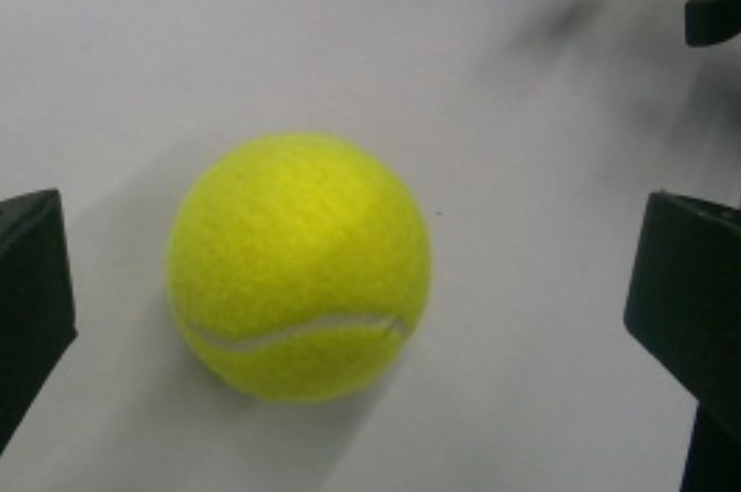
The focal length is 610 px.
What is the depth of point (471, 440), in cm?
18.0
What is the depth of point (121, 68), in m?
0.212
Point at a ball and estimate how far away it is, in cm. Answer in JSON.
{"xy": [297, 264], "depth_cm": 12.2}
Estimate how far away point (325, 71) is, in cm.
24.2
